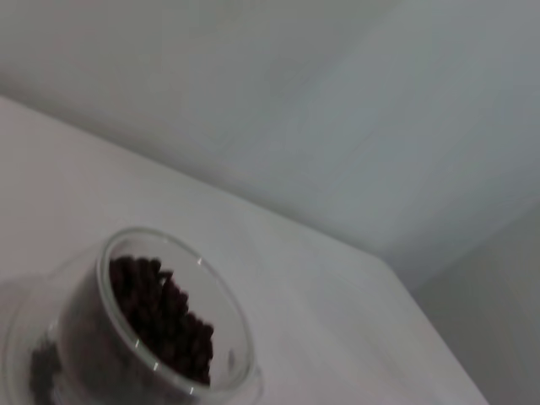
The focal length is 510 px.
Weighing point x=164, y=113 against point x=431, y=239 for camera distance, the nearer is point x=164, y=113.
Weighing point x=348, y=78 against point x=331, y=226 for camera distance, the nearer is point x=348, y=78.
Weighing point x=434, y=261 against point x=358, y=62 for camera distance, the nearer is point x=358, y=62.
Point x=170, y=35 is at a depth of 40.8 centimeters.
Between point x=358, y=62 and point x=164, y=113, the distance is 21.0 centimeters.
